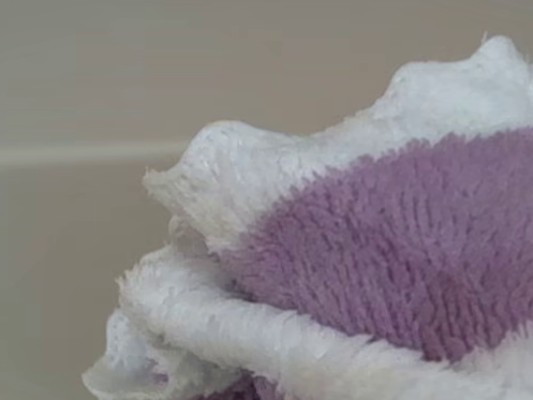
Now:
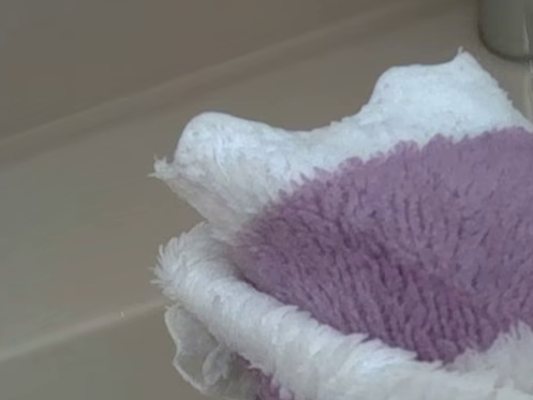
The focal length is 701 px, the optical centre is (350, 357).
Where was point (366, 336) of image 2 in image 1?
moved
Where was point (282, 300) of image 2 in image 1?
moved
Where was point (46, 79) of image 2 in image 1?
out of view
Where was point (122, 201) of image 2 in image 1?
[82, 10]
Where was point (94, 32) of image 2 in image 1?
out of view
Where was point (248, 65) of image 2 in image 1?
out of view
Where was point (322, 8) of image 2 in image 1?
out of view
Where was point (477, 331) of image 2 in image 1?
moved
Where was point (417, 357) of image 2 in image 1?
moved
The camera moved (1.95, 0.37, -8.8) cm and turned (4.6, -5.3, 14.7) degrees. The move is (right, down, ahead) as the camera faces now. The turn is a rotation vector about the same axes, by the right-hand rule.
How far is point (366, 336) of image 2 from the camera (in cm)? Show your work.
Match in image 1: it moved, so can't triangulate
Depth ≈ 8.3 cm
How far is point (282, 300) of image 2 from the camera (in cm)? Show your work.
Match in image 1: it moved, so can't triangulate
Depth ≈ 8.9 cm
